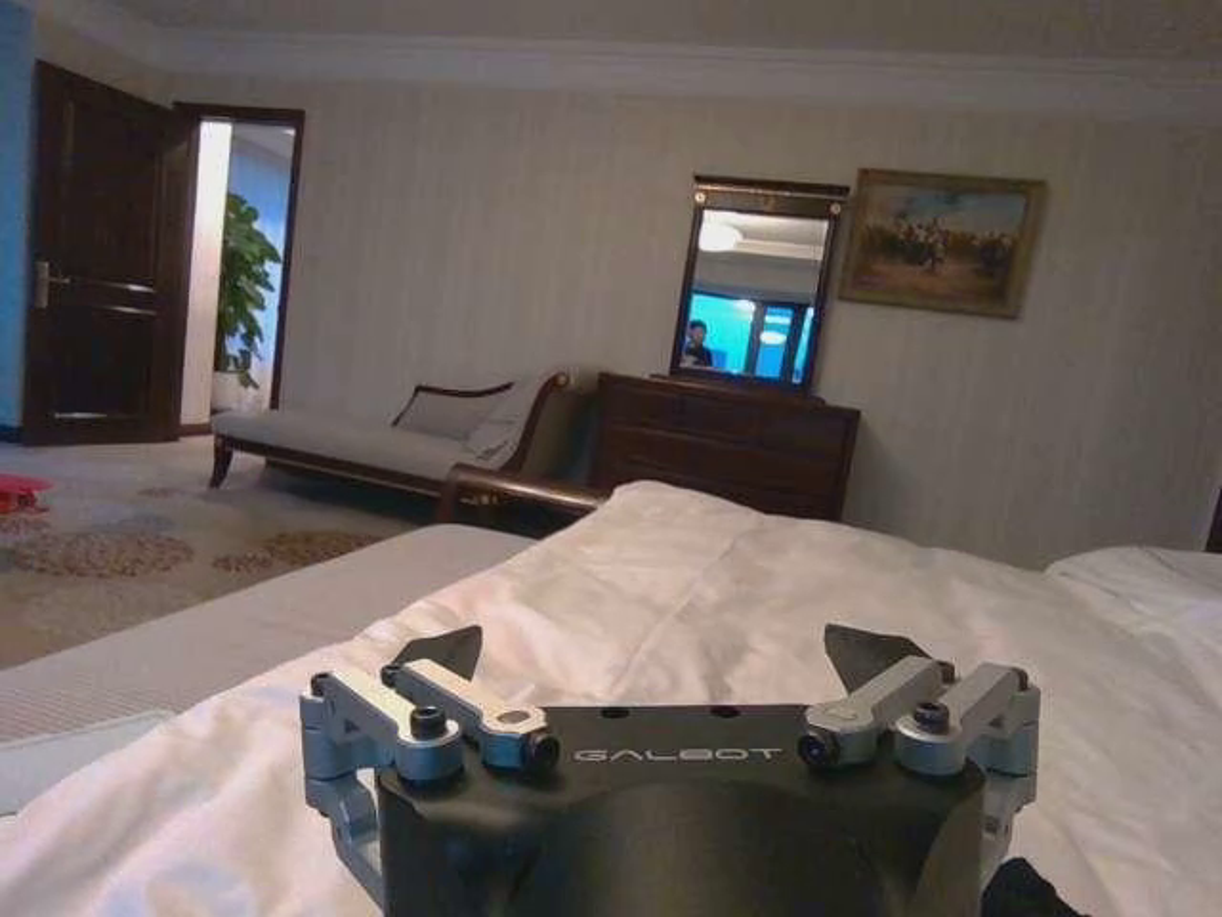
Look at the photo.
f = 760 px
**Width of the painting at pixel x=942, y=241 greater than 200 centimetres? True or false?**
false

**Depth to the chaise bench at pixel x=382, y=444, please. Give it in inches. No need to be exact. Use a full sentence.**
The camera sees the chaise bench at pixel x=382, y=444 at a depth of 136 inches.

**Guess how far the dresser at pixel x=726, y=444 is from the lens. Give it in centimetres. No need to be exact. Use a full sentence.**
The dresser at pixel x=726, y=444 sits 321 centimetres from the camera.

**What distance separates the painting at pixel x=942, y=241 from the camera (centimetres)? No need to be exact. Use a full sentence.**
The painting at pixel x=942, y=241 is at a depth of 334 centimetres.

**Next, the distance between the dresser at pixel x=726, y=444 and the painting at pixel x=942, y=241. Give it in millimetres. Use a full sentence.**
In the real scene, the dresser at pixel x=726, y=444 and the painting at pixel x=942, y=241 are separated by 1345 millimetres, point to point.

